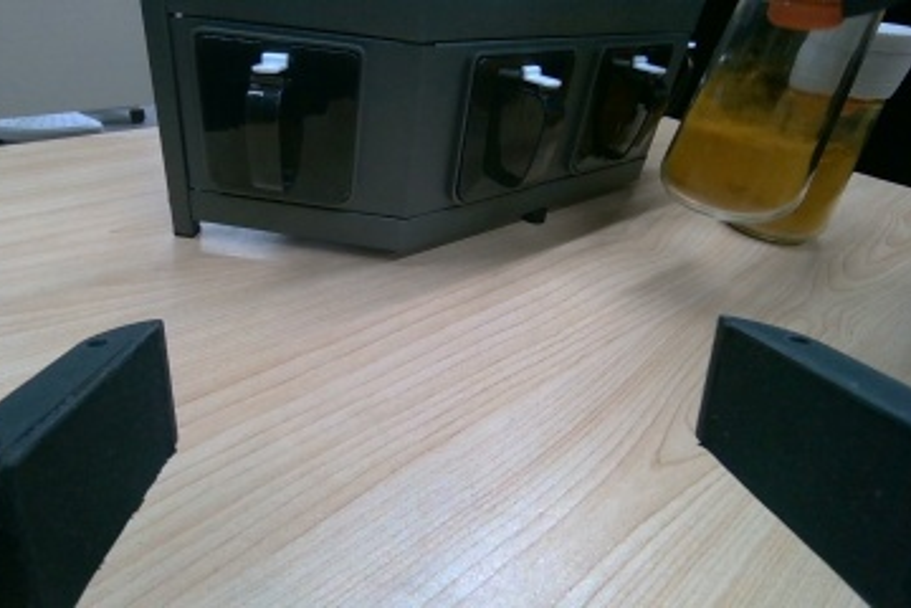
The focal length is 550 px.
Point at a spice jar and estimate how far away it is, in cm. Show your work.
Pixel: (750, 138)
Opposite edges: (706, 74), (831, 129)
Size in the image = √((831 − 706)² + (129 − 74)²) = 137 px
True size ≈ 6.4 cm
Distance from the camera = focal length × true size ÷ size in the image = 550 × 6.4 ÷ 137 = 25.7 cm
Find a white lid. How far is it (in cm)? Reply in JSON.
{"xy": [889, 57], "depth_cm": 33.0}
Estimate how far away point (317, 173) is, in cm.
31.1
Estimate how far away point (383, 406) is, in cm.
23.4
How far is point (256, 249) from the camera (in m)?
0.342
